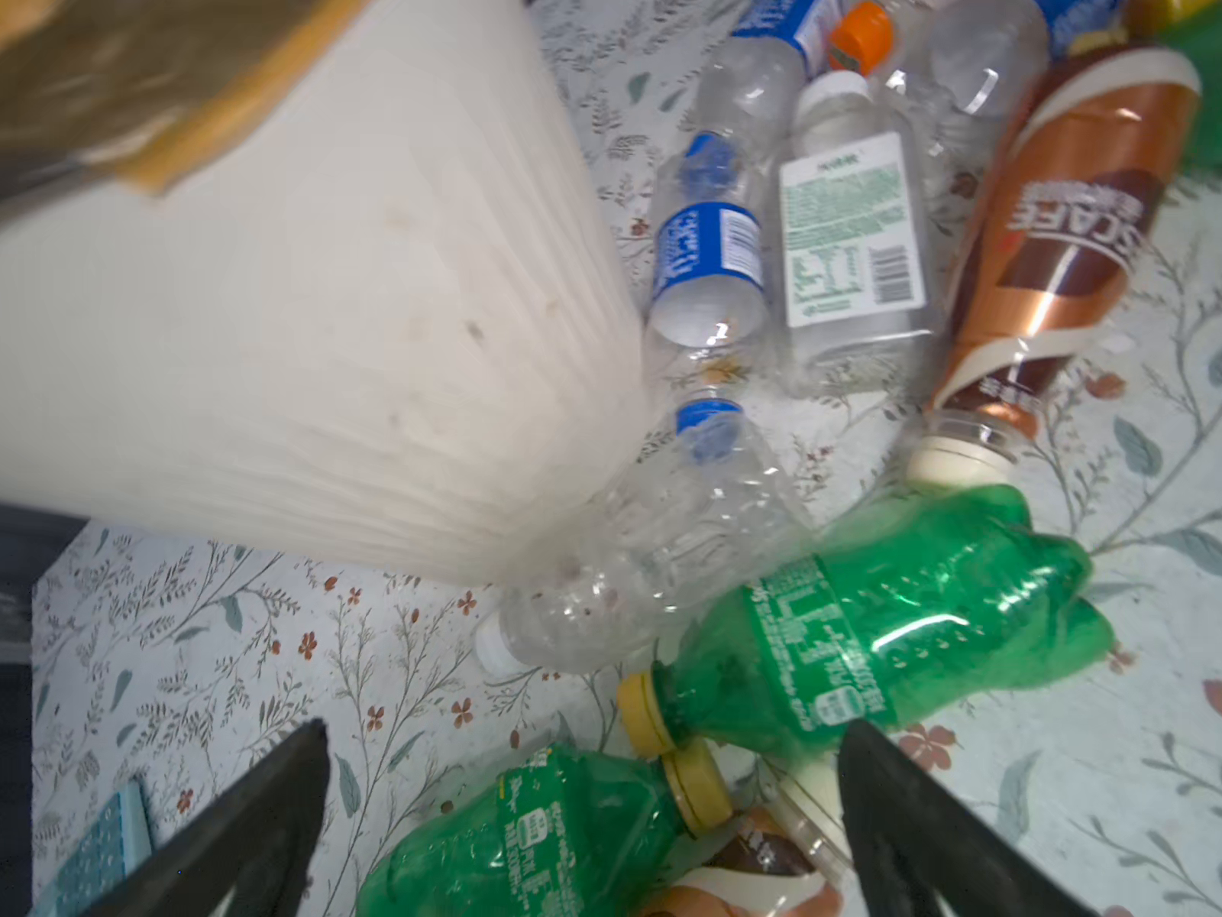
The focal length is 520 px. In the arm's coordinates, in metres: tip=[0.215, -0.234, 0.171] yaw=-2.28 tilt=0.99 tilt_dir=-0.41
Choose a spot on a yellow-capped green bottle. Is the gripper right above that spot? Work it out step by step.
Yellow-capped green bottle: pixel (544, 834)
Going straight down, the gripper lands at: (711, 743)
Gap right in the picture ≈ -0.070 m
Gap up in the picture ≈ -0.030 m
Picture right, in the arm's axes = (cos(yaw), sin(yaw)) = (cos(-2.28), sin(-2.28)) = (-0.651, -0.759)
Picture up, in the arm's axes = (-sin(yaw), cos(yaw)) = (0.759, -0.651)
Move = gap right × picture right + gap up × picture up = -0.070 × (-0.651, -0.759) + (-0.030) × (0.759, -0.651) = (0.023, 0.073) m
New position = tip + move = (0.215, -0.234) + (0.023, 0.073) = (0.238, -0.161) m
Distance to move = √(0.023² + 0.073²) = 0.077 m
Lined up (within 0.02 m)? 0.077 ≥ 0.02, so no
